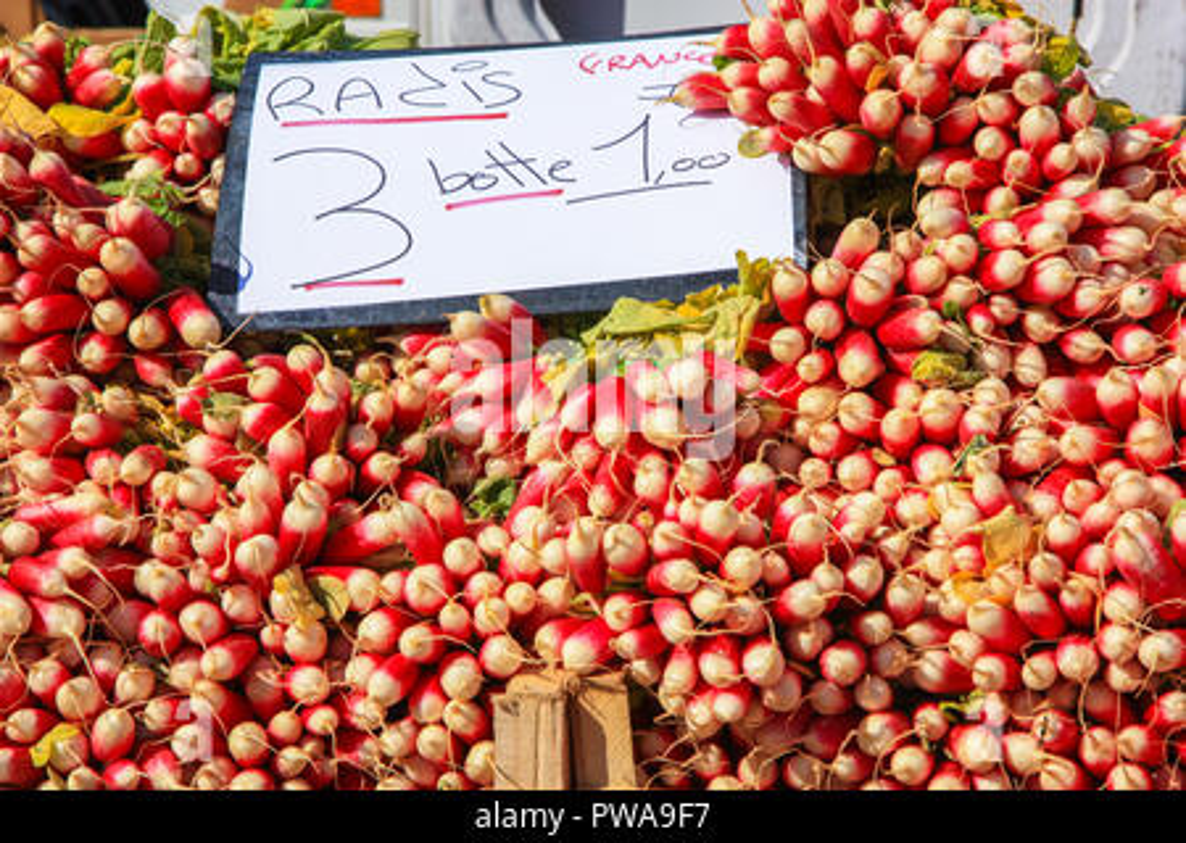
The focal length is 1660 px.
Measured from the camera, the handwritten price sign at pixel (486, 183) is 83.3 centimetres away.
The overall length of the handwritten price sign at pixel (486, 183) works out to 28.5 centimetres.
